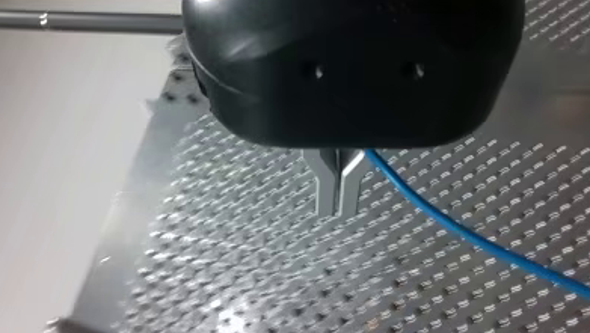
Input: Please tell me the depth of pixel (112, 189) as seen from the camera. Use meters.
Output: 0.536 m
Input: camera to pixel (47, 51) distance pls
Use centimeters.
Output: 67.4 cm
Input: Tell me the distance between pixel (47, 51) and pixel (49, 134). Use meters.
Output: 0.153 m
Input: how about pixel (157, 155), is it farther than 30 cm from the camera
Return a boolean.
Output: true
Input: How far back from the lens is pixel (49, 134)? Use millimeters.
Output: 595 mm
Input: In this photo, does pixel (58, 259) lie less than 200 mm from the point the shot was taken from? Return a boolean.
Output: false
